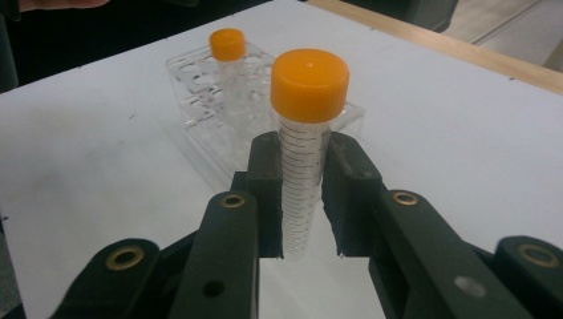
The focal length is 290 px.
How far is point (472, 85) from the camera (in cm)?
33.6
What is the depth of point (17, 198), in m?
0.241
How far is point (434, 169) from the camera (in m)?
0.253
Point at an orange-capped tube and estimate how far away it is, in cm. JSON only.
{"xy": [310, 96], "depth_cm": 7.0}
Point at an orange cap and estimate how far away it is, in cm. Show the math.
Position in the image: (227, 43)
Endpoints: (210, 44), (244, 44)
Apparent size = 244 − 210 = 34 px
Actual size ≈ 2.0 cm
Depth = focal length × actual size / apparent size = 290 × 2.0 / 34 = 17.1 cm
